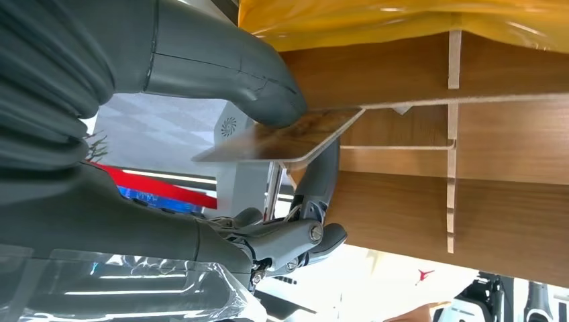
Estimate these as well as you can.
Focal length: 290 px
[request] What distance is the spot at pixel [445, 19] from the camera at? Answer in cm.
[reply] 9.6 cm
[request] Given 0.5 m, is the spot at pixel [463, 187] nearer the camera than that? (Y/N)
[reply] Y
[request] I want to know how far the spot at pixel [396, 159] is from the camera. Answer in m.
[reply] 0.218 m
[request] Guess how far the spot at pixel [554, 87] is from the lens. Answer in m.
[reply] 0.094 m
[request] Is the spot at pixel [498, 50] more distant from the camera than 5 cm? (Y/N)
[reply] Y
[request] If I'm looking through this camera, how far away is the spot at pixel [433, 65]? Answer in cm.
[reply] 11.8 cm
